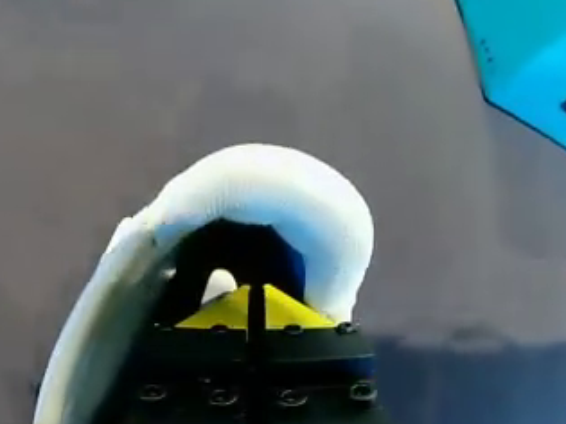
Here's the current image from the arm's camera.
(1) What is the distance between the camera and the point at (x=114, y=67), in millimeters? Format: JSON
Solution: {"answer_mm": 189}
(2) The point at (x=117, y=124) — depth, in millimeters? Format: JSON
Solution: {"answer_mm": 181}
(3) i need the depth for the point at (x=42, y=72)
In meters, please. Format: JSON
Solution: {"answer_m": 0.170}
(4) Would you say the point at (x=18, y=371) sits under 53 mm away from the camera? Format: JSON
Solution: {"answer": false}
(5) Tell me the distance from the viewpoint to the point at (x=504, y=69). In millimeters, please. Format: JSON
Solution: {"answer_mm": 290}
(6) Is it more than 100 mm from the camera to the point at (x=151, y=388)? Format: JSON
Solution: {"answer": false}
